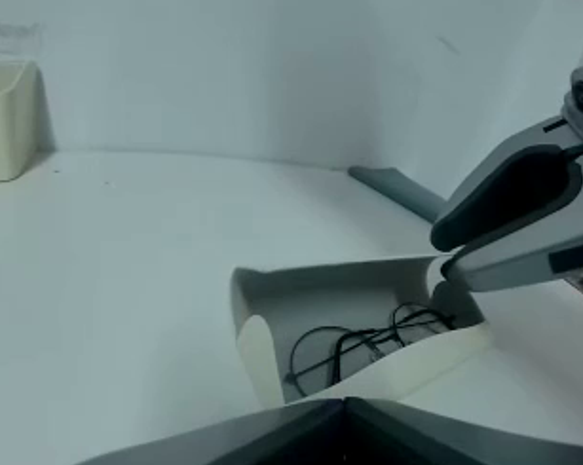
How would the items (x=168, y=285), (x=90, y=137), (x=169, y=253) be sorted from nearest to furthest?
(x=168, y=285) → (x=169, y=253) → (x=90, y=137)

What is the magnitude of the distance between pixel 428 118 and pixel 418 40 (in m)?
0.18

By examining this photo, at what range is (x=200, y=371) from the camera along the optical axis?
0.14 meters

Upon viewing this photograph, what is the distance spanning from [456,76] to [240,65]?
48.8 centimetres

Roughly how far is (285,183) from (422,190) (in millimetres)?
293

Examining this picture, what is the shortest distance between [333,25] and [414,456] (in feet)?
1.68

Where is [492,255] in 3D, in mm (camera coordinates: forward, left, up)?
(121, -100, -10)

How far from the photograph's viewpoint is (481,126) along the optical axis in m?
0.68

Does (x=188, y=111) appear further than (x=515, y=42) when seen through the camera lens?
No

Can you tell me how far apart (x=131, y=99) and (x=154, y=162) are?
8.8 cm

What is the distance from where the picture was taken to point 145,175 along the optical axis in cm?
31.8

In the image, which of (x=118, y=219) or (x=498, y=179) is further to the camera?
(x=118, y=219)

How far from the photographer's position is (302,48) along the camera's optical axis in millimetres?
401

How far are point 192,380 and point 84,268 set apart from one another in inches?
4.42

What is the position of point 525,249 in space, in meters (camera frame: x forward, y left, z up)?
(0.109, -0.110, -0.006)

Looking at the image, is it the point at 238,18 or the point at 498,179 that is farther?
the point at 238,18

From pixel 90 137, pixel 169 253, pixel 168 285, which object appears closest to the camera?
pixel 168 285

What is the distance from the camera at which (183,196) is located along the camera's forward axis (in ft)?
0.97

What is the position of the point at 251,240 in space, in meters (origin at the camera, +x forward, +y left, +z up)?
(0.256, 0.035, -0.006)

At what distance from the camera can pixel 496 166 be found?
153mm

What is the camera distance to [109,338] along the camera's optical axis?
13.9cm

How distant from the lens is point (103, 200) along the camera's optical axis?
254 mm

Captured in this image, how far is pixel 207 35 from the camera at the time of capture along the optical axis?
341mm
